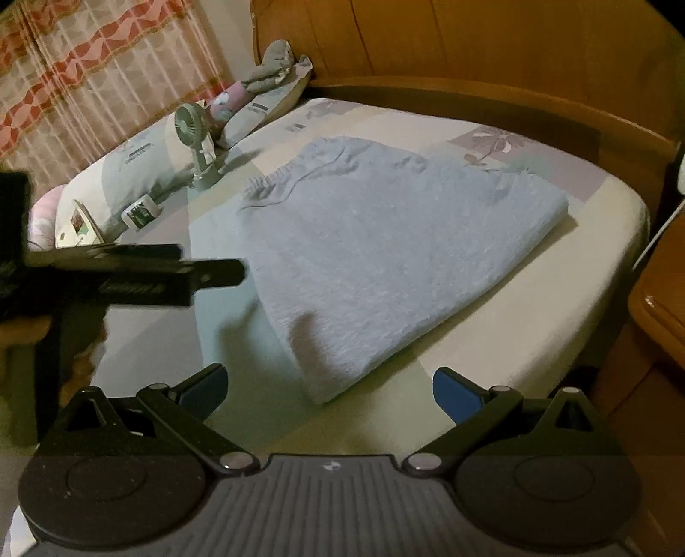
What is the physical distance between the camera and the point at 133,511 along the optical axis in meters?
0.04

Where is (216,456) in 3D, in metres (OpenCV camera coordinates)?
(-0.024, 0.034, 0.057)

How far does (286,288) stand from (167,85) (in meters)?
2.48

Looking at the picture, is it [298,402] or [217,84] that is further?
[217,84]

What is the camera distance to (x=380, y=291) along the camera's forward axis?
23.3cm

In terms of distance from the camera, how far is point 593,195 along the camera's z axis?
0.765 ft

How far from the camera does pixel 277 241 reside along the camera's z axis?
0.32 metres

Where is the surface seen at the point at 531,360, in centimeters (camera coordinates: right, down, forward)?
(13.4, 4.5, 18.2)

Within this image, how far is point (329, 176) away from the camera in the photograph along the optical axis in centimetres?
36.1

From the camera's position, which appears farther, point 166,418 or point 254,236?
point 254,236

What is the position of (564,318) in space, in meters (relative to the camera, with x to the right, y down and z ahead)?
(0.167, 0.018, 0.186)

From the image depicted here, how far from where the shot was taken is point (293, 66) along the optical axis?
87.0 cm

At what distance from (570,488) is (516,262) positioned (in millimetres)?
207

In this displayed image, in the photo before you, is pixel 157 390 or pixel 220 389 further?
pixel 220 389

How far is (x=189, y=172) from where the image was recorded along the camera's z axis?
0.71 meters

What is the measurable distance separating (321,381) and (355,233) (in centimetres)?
14.0

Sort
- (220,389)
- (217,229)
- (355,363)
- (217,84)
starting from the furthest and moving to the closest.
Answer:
(217,84) > (217,229) > (355,363) > (220,389)

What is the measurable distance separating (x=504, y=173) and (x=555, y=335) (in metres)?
0.16

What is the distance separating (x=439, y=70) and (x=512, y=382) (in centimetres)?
49.7

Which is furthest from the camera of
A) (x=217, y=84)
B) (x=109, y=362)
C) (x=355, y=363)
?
(x=217, y=84)

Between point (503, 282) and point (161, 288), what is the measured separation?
0.23 m

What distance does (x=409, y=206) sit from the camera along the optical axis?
283 millimetres

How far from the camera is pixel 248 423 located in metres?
0.23
